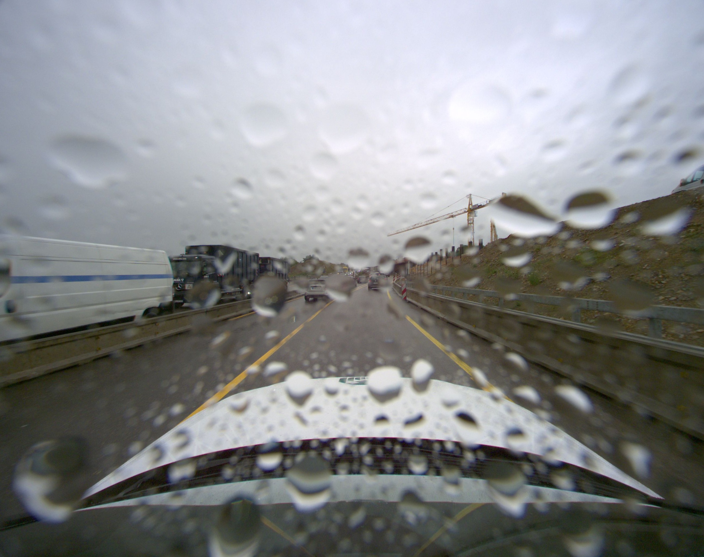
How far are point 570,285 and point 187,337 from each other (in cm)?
1359

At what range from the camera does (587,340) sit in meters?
3.60

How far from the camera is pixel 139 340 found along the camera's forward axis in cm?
627

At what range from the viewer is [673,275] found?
7.68 meters

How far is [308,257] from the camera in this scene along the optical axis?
56.8 feet

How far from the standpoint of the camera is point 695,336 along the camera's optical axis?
5364 millimetres

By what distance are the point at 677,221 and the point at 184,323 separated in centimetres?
1780

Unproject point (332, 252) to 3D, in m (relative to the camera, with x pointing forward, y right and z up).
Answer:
(37.80, -3.58, 3.47)

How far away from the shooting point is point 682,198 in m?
11.5

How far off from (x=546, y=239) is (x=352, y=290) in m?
18.3

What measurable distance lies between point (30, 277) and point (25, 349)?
1.75 metres

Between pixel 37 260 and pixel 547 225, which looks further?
pixel 547 225

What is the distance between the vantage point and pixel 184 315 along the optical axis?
7886 mm

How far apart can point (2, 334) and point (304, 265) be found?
43.9ft

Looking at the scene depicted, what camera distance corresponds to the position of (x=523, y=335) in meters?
5.06

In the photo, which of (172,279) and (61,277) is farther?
(172,279)

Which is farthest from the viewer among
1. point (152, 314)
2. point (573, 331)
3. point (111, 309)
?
point (152, 314)

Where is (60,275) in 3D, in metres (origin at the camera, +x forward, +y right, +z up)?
(5.30, -5.96, 0.04)

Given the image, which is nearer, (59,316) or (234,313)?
(59,316)

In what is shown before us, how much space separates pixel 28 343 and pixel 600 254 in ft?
57.6

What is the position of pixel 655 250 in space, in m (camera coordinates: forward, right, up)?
(9.30, 10.55, 0.93)

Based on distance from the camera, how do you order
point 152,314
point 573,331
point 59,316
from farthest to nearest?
point 152,314 > point 59,316 > point 573,331

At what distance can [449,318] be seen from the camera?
28.9ft
